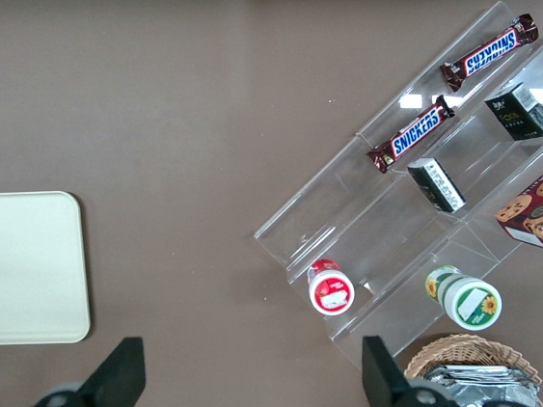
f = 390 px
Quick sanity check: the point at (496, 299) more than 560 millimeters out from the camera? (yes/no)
no

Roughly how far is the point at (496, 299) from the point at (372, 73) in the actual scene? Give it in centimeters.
Somewhere around 37.8 centimeters.

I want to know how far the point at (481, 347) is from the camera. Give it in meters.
The depth is 0.610 meters.

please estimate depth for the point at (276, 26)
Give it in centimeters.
It's about 59.4 centimeters away.

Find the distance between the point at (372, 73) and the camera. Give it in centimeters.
I'd say 59.8 centimeters.

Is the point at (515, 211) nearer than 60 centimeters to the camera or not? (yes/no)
yes

